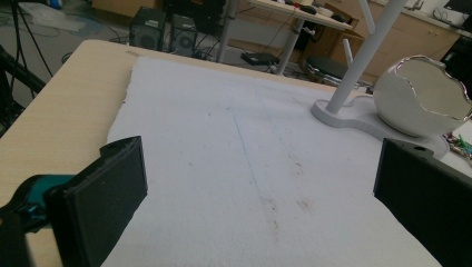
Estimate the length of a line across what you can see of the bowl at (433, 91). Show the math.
Actual size: about 12.6 cm
Edge pixels: (389, 68), (451, 130)
Size in pixels = sqrt((451 - 389)^2 + (130 - 68)^2) = 88 px
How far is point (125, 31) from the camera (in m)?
2.144
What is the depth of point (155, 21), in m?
1.436
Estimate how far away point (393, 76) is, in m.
0.371
